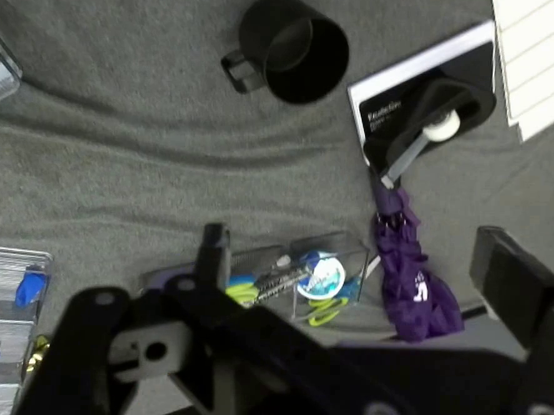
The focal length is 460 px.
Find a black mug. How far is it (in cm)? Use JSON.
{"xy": [293, 66], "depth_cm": 47.1}
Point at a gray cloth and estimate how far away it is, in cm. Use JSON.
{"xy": [127, 154], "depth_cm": 50.7}
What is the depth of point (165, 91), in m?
0.487
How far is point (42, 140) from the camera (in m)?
0.480
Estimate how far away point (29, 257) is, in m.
0.557
